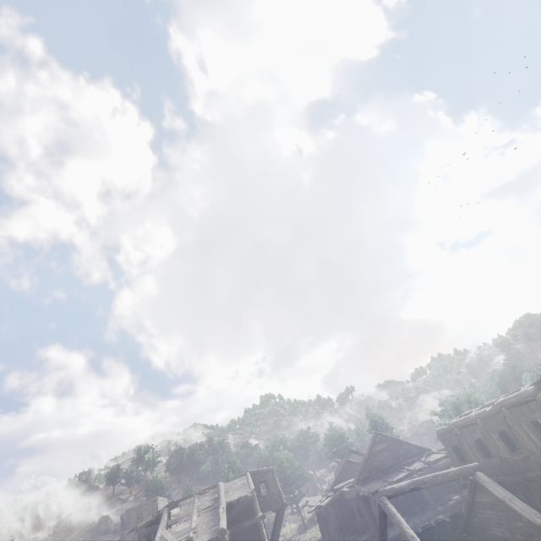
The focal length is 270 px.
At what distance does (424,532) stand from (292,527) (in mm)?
32670

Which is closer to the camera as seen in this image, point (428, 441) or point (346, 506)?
point (346, 506)

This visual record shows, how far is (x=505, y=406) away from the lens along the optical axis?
13414 millimetres

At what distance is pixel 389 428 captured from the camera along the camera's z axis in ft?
141

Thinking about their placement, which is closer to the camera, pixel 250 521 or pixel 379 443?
pixel 250 521

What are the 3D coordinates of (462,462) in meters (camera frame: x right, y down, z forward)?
(12.06, 12.06, 16.97)

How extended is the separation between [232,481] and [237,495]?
2.52 m

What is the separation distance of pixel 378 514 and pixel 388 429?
35416 mm

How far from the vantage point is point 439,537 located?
14.5 metres

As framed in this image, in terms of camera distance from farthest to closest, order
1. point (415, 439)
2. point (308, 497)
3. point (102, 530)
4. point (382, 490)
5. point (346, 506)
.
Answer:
1. point (102, 530)
2. point (415, 439)
3. point (308, 497)
4. point (346, 506)
5. point (382, 490)

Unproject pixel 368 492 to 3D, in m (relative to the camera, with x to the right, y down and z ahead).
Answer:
(7.87, 17.73, 21.61)

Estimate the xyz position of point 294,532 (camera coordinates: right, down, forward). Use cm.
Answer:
(318, 3460, 3566)

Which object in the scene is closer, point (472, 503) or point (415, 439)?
point (472, 503)

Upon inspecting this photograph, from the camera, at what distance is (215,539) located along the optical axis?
59.2ft

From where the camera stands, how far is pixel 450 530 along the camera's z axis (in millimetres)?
14062

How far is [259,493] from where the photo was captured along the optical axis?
23.4 metres

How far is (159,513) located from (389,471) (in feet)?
65.9

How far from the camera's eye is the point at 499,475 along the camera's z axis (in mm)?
14672

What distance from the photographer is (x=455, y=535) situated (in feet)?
48.6

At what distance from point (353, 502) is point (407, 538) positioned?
1732 cm

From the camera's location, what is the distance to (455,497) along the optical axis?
21938 mm

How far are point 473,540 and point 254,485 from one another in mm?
16463

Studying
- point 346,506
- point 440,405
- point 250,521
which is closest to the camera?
point 250,521
